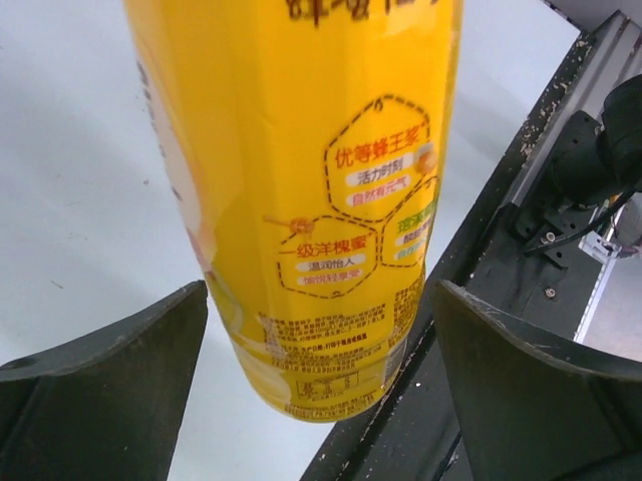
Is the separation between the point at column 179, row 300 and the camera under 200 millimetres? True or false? True.
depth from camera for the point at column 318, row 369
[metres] 0.117
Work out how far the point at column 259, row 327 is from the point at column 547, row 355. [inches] 2.8
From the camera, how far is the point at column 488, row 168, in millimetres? 421
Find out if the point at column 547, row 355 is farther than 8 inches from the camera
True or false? False.
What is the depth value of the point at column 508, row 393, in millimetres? 89
